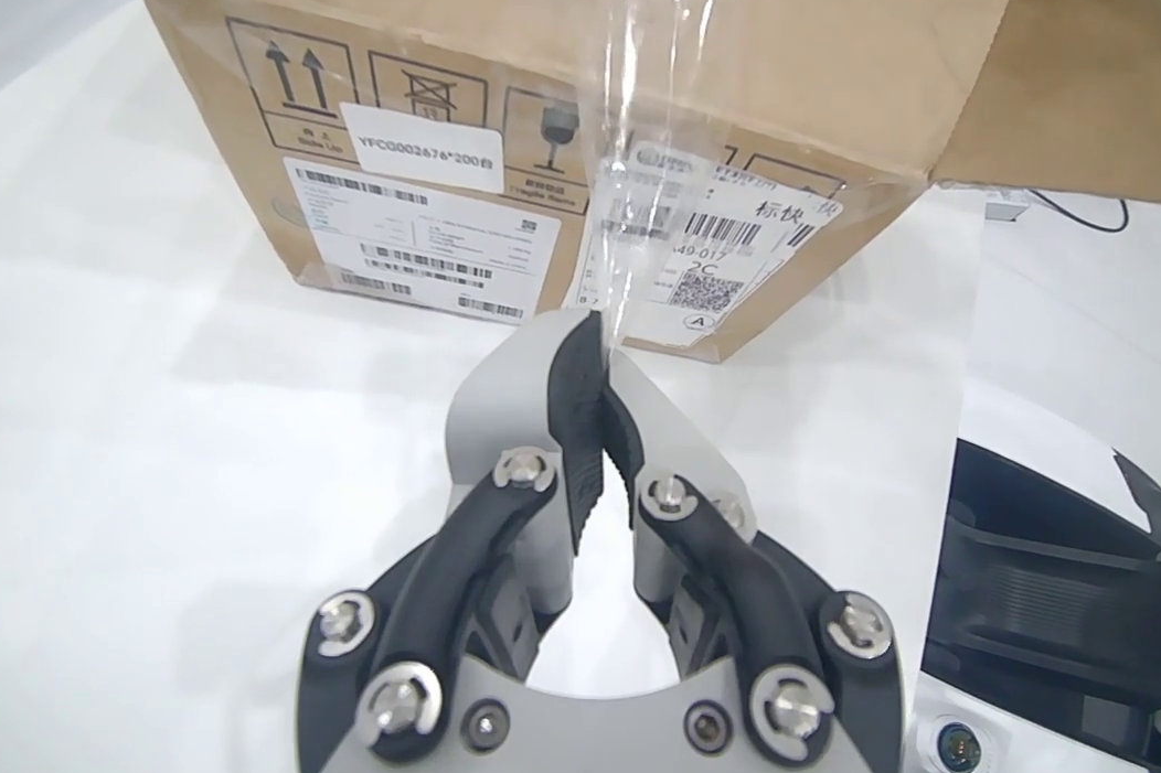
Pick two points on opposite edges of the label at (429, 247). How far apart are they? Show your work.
Actual span: about 10.2 cm
Opposite edges: (306, 220), (545, 274)
Span in the image = sqrt((545 - 306)^2 + (274 - 220)^2) = 245 px
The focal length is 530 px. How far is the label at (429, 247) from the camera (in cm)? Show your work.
Depth = focal length * actual span / span in the image = 530 * 10.2 / 245 = 22.1 cm
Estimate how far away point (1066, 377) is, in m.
1.25
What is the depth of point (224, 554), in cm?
21.8
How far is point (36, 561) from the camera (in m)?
0.20
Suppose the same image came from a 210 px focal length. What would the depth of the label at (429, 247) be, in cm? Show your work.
Depth = focal length * actual span / span in the image = 210 * 10.2 / 245 = 8.7 cm
